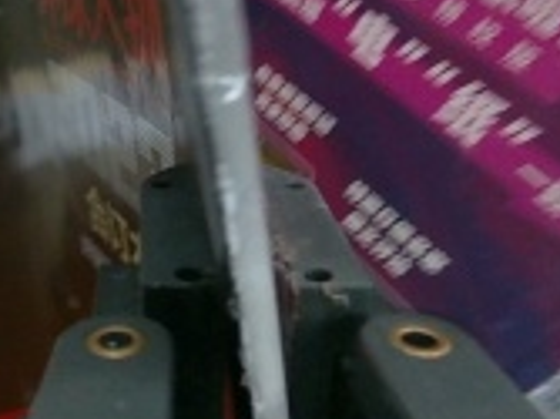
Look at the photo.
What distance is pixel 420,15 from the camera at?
17.2 cm.
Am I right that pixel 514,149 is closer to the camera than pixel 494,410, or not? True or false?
False.
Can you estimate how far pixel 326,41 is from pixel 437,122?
3.8 cm.
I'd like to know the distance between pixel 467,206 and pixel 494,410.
10.4 cm.
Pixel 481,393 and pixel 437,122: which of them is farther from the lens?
Pixel 437,122.
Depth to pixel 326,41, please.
19.1 cm.
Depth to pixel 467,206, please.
16.7 cm.
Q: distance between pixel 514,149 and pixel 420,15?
3.8 cm.
